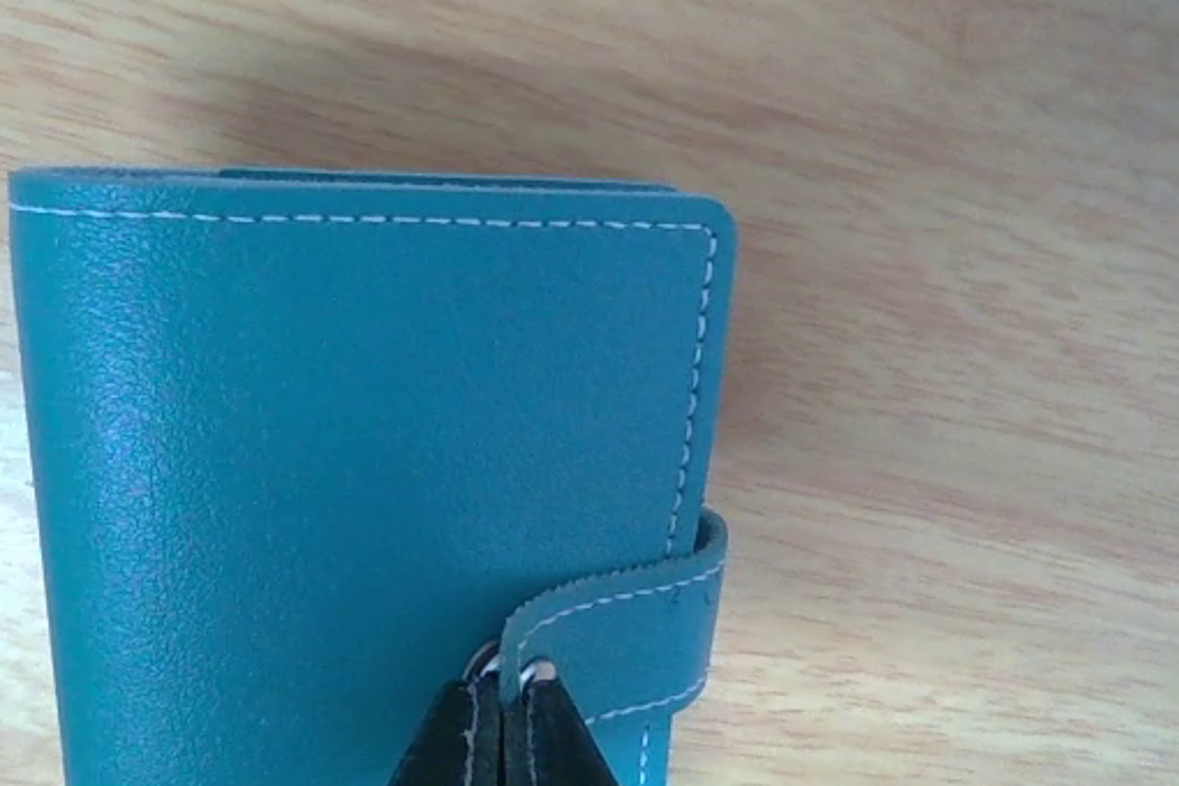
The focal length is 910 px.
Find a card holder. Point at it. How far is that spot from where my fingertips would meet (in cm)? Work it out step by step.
Where the fingertips would meet: at (500, 729), depth ≈ 9.5 cm
Card holder: at (366, 426), depth ≈ 9.0 cm
Forward = object depth - fingertip depth = 9.0 - 9.5 = -0.5 cm
Right of the fingertips ≈ -1.3 cm
Down from the fingertips ≈ -3.2 cm
Total distance = √(forward² + right² + down²) = √((-0.5)² + (-1.3)² + (-3.2)²) = 3.5 cm
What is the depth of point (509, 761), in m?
0.077
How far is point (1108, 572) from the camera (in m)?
0.139
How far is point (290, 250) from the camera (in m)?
0.082
